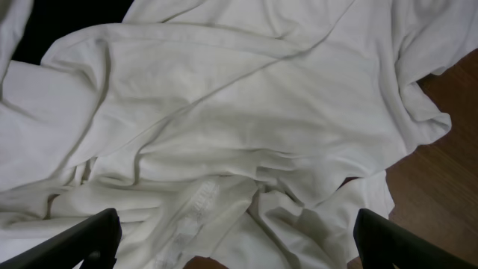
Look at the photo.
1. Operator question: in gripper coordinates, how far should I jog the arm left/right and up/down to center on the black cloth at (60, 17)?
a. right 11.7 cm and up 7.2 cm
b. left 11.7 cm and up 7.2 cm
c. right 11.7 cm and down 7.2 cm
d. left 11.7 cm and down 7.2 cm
b.
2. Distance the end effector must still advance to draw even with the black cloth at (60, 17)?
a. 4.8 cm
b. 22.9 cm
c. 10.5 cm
c.
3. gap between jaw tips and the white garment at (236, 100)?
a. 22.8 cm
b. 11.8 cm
b.
